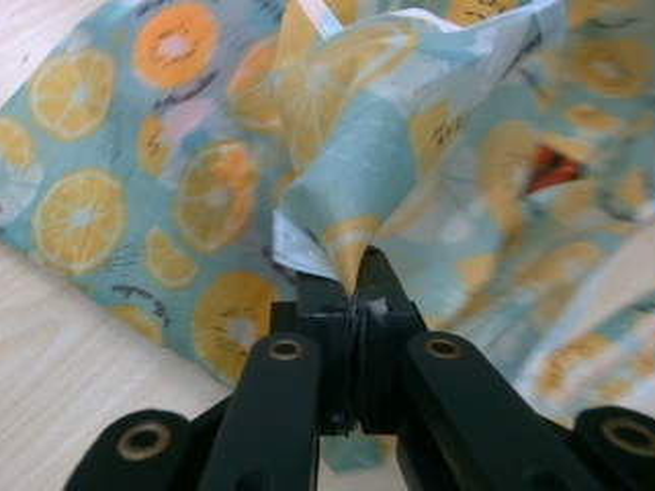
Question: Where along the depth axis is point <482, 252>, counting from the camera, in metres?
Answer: Looks like 0.213 metres.

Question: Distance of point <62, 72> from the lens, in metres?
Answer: 0.237 metres, roughly.

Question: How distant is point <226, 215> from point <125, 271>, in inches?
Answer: Looks like 2.2 inches.

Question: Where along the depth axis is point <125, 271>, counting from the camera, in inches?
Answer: Depth: 8.2 inches.

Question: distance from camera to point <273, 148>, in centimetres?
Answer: Point <273, 148> sits about 21.5 centimetres away.

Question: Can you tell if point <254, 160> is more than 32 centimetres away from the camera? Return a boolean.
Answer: False

